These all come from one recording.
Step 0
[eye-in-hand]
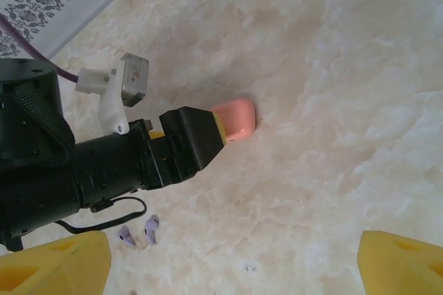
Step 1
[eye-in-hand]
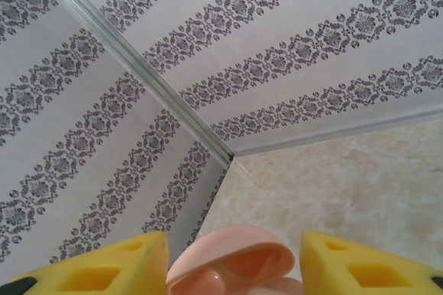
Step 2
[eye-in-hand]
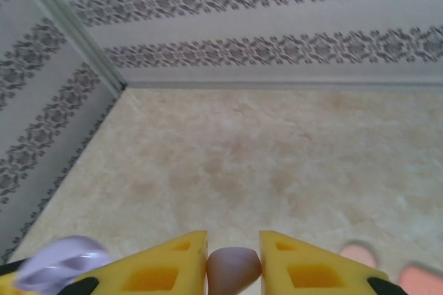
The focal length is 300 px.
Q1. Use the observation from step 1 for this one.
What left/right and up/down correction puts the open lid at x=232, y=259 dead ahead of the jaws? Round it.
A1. It needs 0 cm left and 1 cm down.

